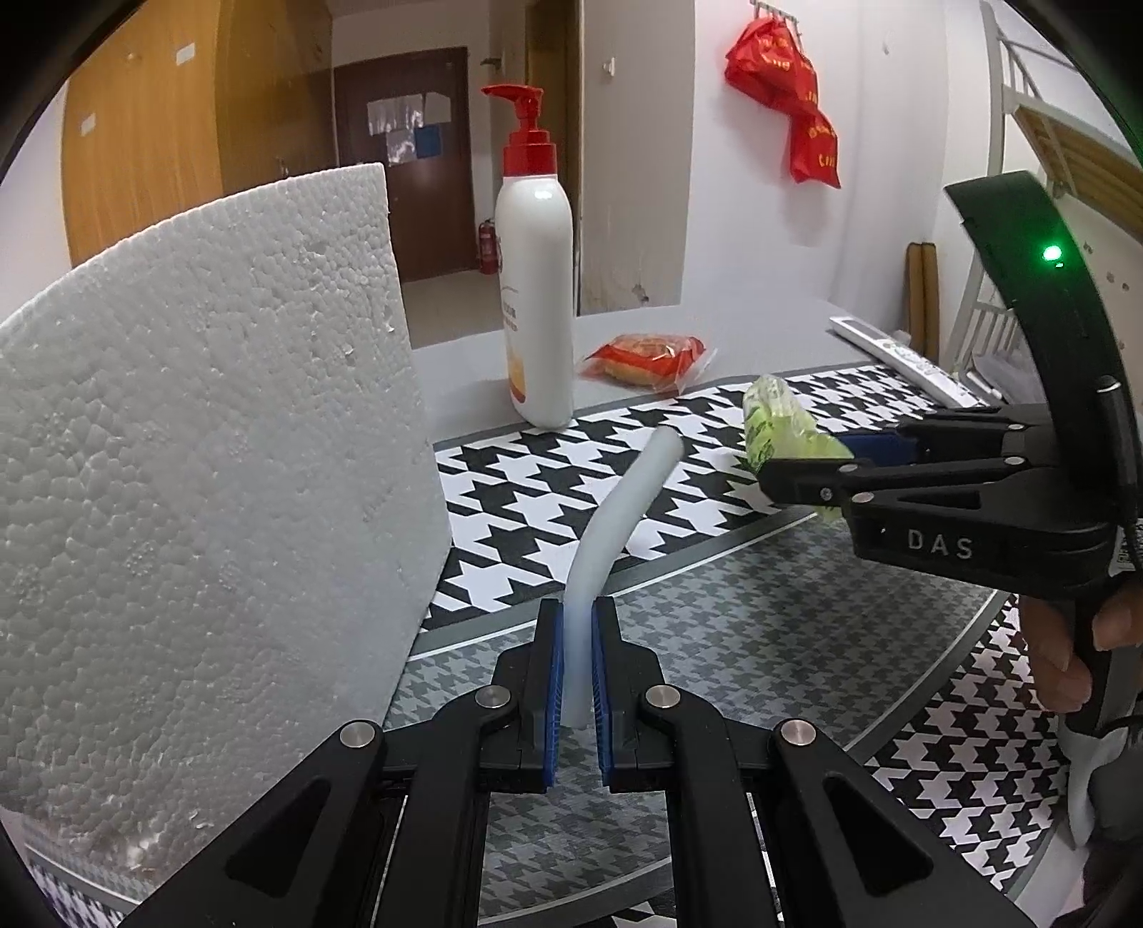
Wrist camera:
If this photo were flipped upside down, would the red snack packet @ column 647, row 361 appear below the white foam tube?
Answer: yes
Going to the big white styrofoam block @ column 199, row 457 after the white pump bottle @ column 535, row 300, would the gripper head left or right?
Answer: left
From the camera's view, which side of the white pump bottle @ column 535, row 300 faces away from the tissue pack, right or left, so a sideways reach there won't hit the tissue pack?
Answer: left
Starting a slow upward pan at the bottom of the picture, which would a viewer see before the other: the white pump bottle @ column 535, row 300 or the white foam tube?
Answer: the white foam tube
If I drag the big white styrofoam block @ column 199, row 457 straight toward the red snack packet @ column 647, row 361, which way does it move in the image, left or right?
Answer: right
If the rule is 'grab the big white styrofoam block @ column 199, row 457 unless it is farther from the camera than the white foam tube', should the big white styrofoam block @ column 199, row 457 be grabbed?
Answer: yes
